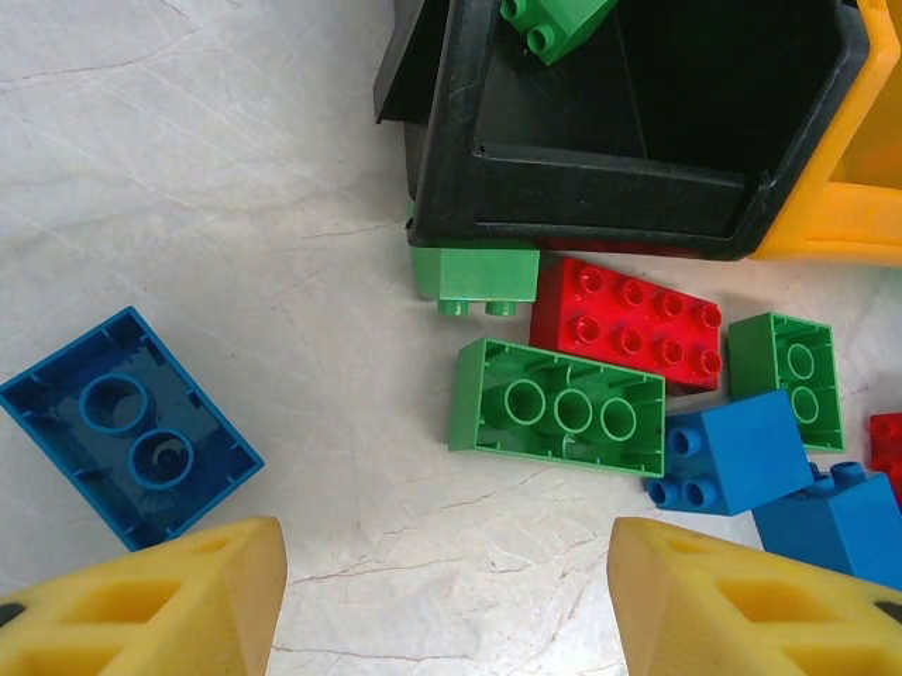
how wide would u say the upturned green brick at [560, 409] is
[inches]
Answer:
roughly 1.2in
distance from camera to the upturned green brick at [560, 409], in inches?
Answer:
roughly 6.7in
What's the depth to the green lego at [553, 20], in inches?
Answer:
roughly 7.7in
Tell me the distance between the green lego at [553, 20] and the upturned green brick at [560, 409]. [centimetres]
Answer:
roughly 13.7cm
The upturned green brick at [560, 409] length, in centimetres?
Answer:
roughly 6.6cm
